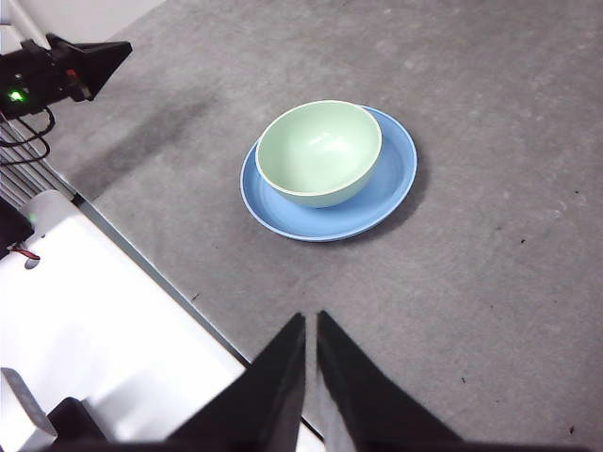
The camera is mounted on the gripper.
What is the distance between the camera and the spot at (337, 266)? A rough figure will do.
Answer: Around 0.43 m.
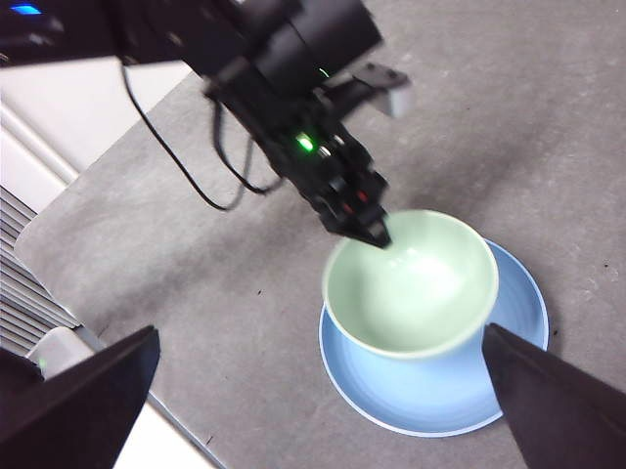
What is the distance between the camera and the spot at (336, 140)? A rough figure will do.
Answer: Around 0.31 m.
